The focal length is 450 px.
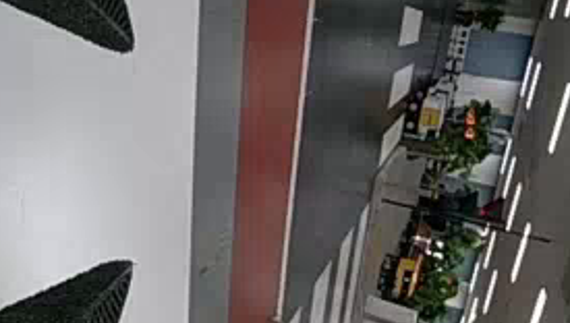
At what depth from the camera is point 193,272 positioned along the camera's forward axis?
2247mm

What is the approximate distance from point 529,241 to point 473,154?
1939 mm

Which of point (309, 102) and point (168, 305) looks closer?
point (168, 305)

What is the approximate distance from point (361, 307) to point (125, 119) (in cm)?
771.0

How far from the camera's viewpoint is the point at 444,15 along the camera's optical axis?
422.84 inches

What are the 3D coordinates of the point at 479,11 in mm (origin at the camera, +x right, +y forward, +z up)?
(5368, 11994, 4139)

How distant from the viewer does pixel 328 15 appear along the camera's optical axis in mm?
3287

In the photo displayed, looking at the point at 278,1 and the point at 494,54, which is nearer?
the point at 278,1

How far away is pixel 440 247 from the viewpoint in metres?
11.263

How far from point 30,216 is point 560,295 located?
646.1cm

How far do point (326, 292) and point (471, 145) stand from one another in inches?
197.94

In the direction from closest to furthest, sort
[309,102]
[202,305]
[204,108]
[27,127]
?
[27,127]
[204,108]
[202,305]
[309,102]

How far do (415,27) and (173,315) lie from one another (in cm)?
753.1

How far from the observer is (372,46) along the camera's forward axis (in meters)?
4.850

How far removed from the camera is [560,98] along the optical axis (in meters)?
7.738

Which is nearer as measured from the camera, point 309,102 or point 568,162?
point 309,102

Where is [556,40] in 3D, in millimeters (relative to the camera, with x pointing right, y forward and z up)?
(5825, 9246, 2602)

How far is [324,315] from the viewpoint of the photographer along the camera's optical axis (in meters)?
5.322

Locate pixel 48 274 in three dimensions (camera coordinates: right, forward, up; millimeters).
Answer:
(-190, 372, -91)

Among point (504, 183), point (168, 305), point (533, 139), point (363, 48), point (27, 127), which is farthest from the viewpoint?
point (504, 183)

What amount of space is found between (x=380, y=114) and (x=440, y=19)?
5.246m

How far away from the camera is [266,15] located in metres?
2.373

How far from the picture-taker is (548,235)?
656.5 cm
